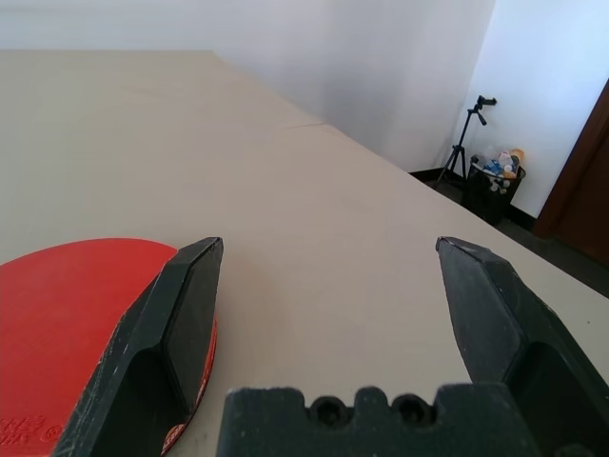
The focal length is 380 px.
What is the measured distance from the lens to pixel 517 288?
0.289ft

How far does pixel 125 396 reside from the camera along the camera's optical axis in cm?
6.9

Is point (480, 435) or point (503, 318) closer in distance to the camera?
point (480, 435)

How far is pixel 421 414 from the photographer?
6.1 cm

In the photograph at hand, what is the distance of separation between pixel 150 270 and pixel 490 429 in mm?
211

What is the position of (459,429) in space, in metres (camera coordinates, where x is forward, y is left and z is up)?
(0.057, -0.024, -0.031)

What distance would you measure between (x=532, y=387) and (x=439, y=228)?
228 mm

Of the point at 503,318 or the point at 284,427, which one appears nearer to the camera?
the point at 284,427

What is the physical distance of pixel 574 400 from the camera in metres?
0.067

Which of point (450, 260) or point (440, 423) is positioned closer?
point (440, 423)

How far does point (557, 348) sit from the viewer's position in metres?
0.072

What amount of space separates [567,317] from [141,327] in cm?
24.0

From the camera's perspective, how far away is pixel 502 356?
0.082 meters

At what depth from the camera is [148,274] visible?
0.747 ft

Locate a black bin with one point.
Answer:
(495, 182)

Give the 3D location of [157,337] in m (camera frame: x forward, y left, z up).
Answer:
(0.077, 0.029, -0.022)

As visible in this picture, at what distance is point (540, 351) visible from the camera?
0.075 meters
